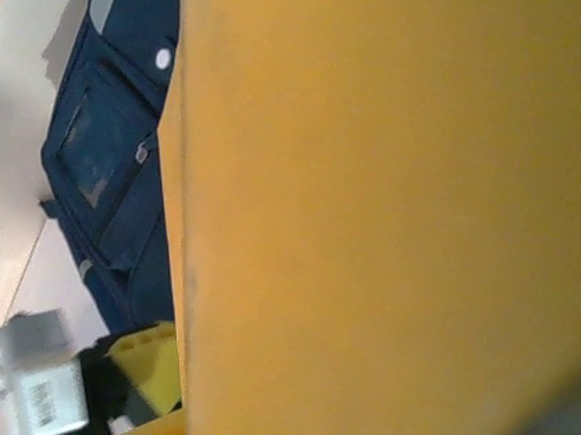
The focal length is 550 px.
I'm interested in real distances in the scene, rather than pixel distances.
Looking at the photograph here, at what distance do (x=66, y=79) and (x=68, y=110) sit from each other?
1.04 inches

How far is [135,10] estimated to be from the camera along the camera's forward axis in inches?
15.66

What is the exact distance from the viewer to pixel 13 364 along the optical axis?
0.204 m

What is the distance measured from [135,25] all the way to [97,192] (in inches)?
5.26

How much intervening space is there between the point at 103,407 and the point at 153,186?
0.502ft

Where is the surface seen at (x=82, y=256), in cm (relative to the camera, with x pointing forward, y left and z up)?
(46.1, 18.1, -3.4)

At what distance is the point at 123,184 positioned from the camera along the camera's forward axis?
1.332 ft

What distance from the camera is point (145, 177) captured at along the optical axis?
1.258ft

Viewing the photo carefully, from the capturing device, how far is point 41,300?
2.284ft

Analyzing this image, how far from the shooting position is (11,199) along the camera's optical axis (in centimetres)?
63.7

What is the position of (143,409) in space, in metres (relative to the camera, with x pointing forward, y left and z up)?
(0.303, 0.084, -0.110)

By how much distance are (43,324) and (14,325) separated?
1.1cm

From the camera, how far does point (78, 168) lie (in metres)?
0.459

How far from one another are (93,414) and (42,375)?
2.28 inches

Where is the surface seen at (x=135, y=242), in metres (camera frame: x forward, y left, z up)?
(0.383, 0.111, -0.018)

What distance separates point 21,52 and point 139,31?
185 millimetres

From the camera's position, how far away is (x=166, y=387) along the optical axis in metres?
0.307

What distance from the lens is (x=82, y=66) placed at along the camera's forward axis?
0.446 meters
